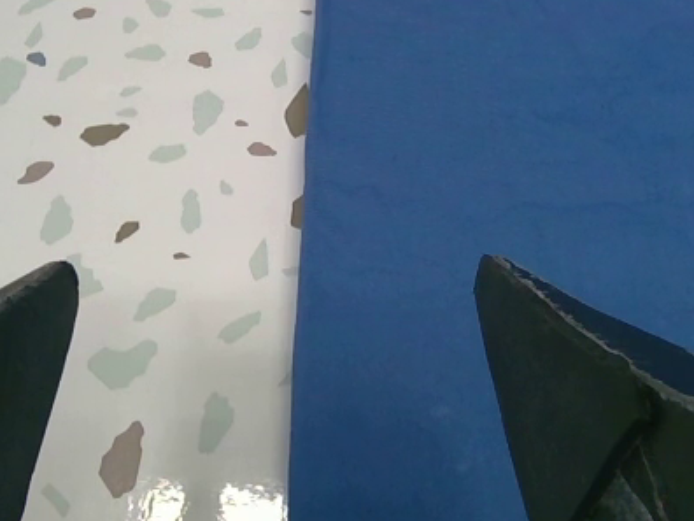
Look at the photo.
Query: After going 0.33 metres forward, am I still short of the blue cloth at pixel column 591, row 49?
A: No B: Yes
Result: A
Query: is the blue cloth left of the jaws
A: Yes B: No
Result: B
